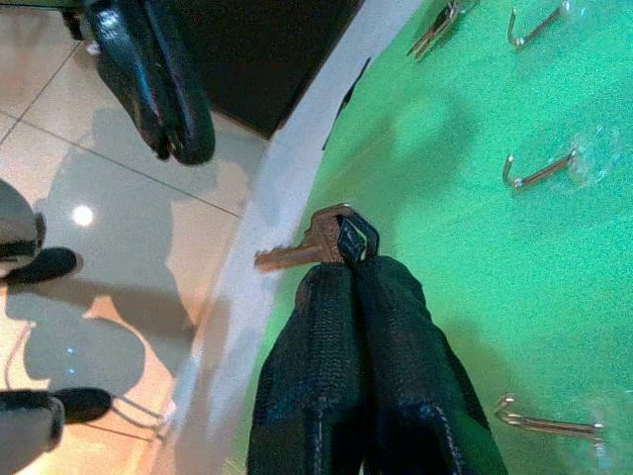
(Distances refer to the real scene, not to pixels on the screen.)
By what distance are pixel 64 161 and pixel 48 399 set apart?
0.528m

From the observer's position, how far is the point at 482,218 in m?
0.180

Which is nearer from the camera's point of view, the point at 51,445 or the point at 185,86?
the point at 185,86

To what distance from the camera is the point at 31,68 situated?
2.688 ft

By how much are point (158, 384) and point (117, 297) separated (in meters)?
0.187

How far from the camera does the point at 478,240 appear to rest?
176 mm

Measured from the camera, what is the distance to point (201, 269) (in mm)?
856

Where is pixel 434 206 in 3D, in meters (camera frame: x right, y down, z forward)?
(0.067, -0.017, 0.219)

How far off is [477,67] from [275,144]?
0.705m

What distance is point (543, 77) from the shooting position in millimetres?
178

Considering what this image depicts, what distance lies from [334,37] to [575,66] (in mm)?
670

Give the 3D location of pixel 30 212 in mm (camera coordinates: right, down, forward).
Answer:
(-368, -33, 516)

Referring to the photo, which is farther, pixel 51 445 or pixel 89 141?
pixel 89 141

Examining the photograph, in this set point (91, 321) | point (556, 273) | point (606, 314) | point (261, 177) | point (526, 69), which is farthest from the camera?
point (261, 177)

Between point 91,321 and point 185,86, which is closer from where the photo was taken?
point 185,86

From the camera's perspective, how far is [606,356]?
11.0 centimetres

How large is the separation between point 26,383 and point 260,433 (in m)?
0.808

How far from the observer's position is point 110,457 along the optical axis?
0.696m

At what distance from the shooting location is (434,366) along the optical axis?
63 mm

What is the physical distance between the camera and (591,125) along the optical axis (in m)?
0.145

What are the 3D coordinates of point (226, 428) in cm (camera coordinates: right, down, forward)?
(-8.6, 19.1, 39.7)

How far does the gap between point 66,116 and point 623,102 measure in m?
0.967

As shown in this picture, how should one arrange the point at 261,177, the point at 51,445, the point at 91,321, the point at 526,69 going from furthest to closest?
the point at 261,177, the point at 91,321, the point at 51,445, the point at 526,69
